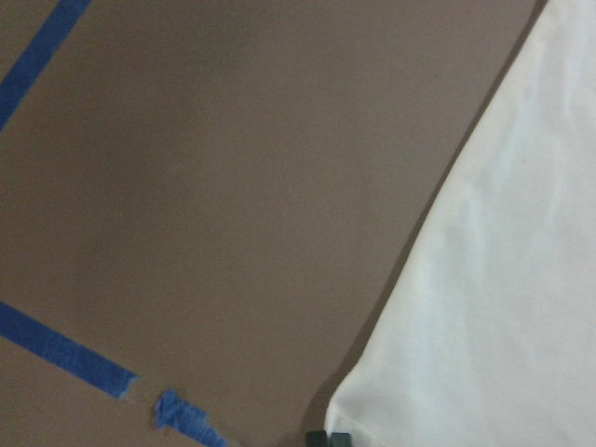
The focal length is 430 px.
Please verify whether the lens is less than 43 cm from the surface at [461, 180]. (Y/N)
Y.
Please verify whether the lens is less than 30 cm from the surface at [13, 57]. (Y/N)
Y.
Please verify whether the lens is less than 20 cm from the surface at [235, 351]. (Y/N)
Y.
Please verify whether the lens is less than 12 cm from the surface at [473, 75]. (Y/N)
N.
